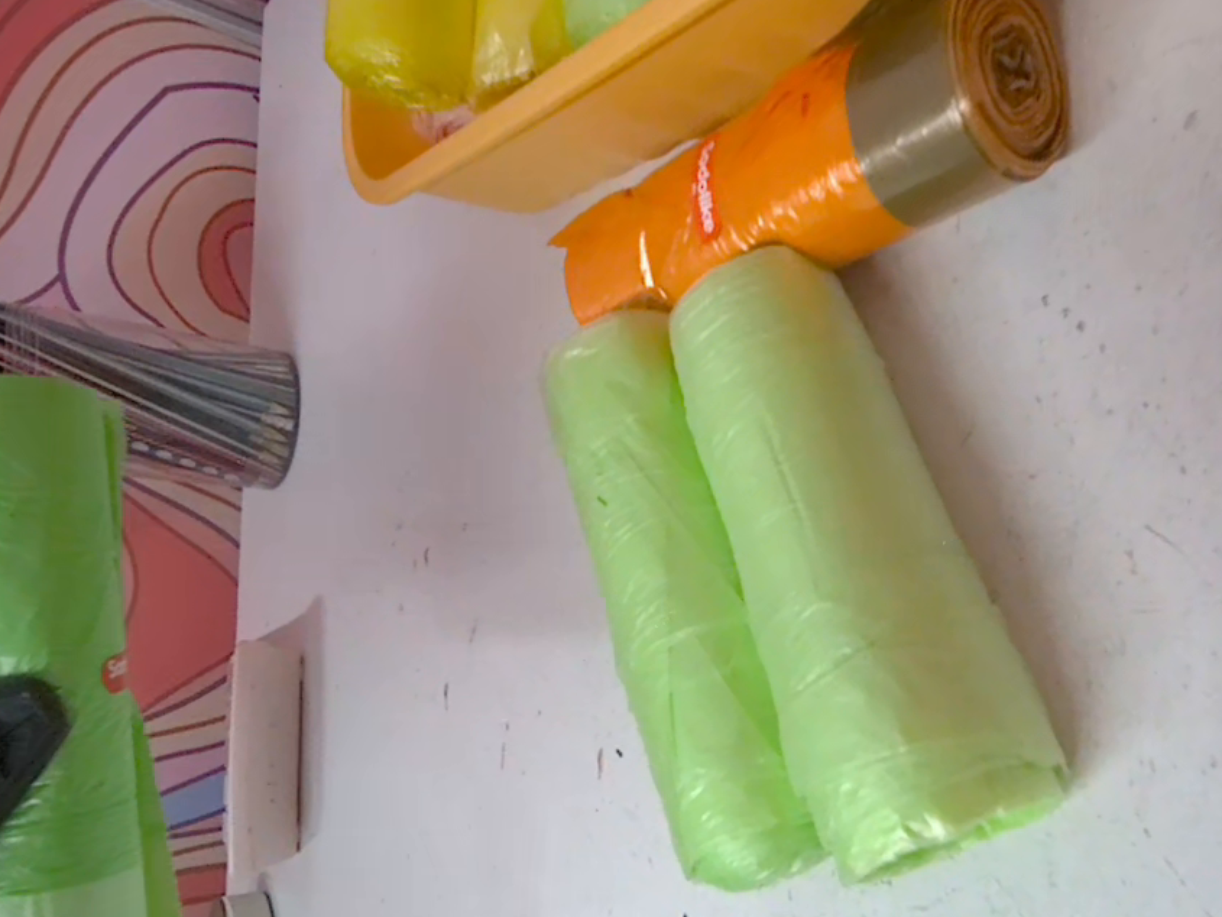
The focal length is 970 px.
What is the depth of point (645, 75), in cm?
25.0
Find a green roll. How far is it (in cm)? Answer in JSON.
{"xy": [921, 747], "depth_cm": 19.1}
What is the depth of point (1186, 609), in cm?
19.8
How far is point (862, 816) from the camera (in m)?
0.195
